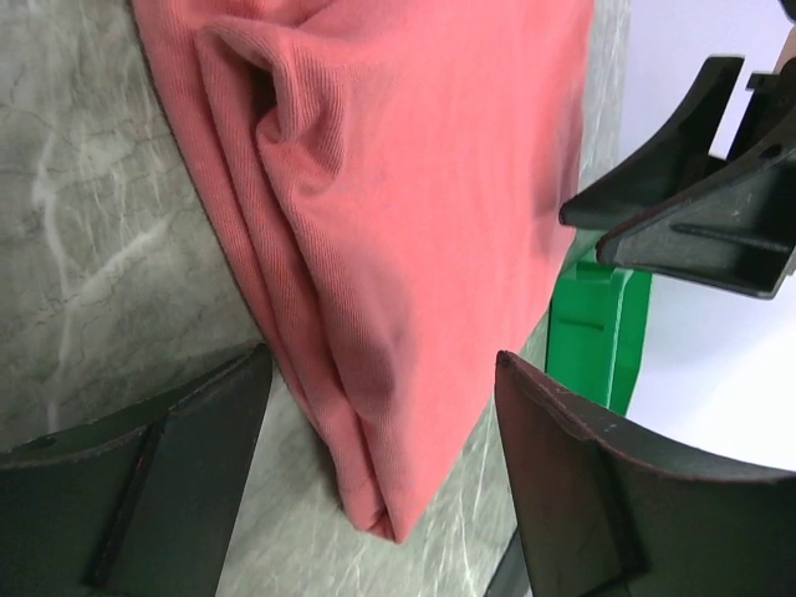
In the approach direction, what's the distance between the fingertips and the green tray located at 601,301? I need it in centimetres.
Approx. 19.1 cm
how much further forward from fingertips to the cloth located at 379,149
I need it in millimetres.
Approx. 49 mm
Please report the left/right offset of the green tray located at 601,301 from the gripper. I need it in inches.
7.2 in to the right
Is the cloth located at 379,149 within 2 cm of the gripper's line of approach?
No
